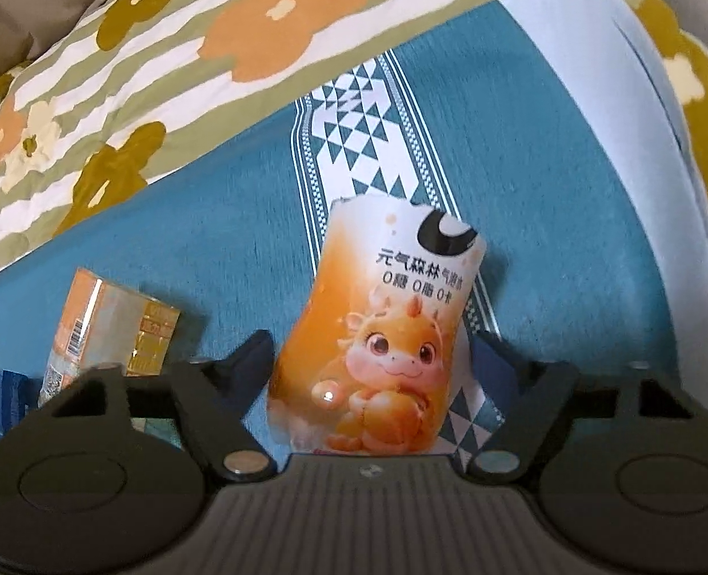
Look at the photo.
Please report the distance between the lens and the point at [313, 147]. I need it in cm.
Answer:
about 21 cm
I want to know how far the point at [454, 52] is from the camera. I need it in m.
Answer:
about 0.19 m
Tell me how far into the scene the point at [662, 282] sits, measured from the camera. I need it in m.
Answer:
about 0.13 m
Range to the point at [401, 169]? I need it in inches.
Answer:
about 7 in
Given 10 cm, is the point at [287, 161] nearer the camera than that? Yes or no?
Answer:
no
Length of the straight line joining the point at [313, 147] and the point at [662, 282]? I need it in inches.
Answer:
about 7 in
